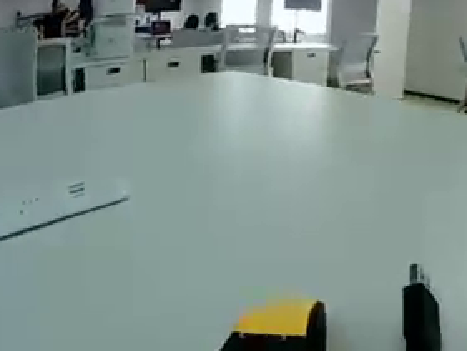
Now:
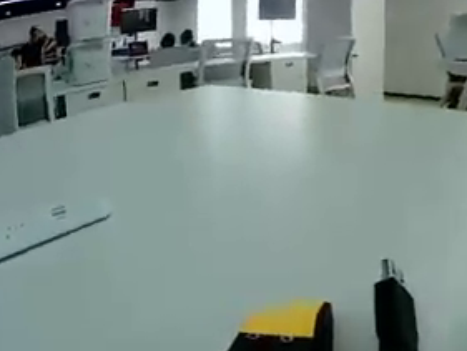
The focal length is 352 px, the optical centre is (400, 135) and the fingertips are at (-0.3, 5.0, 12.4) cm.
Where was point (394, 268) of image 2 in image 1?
[423, 273]
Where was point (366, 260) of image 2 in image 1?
[385, 263]
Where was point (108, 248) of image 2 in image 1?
[123, 231]
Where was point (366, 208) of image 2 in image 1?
[388, 209]
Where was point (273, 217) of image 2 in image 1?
[295, 210]
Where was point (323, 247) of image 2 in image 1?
[345, 245]
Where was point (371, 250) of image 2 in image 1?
[393, 252]
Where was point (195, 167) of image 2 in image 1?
[216, 153]
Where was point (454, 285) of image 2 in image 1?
out of view
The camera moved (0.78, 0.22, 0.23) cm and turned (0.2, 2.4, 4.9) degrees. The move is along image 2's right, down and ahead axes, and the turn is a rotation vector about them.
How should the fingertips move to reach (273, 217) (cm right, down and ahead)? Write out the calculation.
In image 1: (295, 210)
Lens distortion: too large to triangulate
Depth by eye ≈ 20.2 cm
Right of the camera ≈ -7.8 cm
Down from the camera ≈ 5.0 cm
Offset = (right, down, depth) - fingertips = (-7.8, 5.0, 20.2) - (-0.3, 5.0, 12.4) = (-7.5, 0.0, 7.8) cm
Is that point where the fingertips would close? no
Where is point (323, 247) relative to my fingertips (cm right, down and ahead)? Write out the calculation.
In image 1: (345, 245)
Lens distortion: too large to triangulate
Depth by eye ≈ 17.3 cm
Right of the camera ≈ -4.0 cm
Down from the camera ≈ 5.8 cm
Offset = (right, down, depth) - fingertips = (-4.0, 5.8, 17.3) - (-0.3, 5.0, 12.4) = (-3.7, 0.8, 4.9) cm
Is that point where the fingertips would close? no
